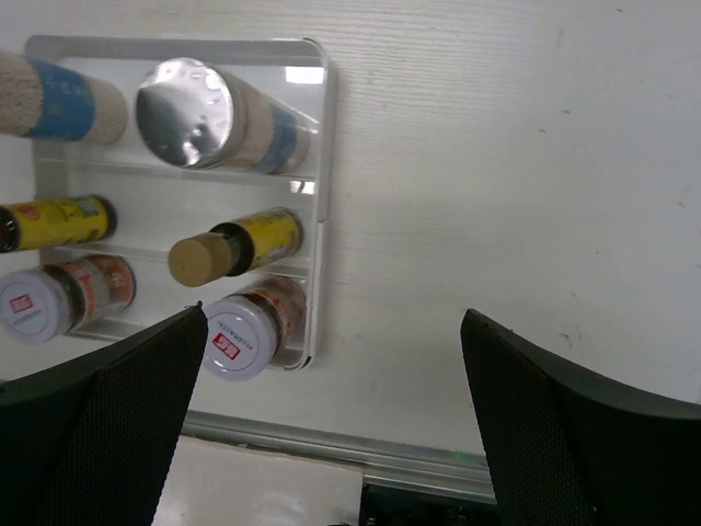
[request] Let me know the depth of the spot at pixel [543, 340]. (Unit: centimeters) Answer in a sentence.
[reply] The range from the camera to the spot at pixel [543, 340] is 37.5 centimeters.
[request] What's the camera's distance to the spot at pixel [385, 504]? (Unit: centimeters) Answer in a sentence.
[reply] The spot at pixel [385, 504] lies at roughly 43.6 centimeters from the camera.
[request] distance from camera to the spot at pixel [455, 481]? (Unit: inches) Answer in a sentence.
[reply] The spot at pixel [455, 481] appears at a camera distance of 16.6 inches.
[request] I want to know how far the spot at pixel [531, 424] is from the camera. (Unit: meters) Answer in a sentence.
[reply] The spot at pixel [531, 424] has a depth from the camera of 0.091 meters.
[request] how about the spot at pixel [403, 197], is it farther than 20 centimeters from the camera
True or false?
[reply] true
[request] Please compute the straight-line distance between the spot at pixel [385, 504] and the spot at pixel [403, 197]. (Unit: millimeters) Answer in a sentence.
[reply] The real-world distance between the spot at pixel [385, 504] and the spot at pixel [403, 197] is approximately 310 millimeters.
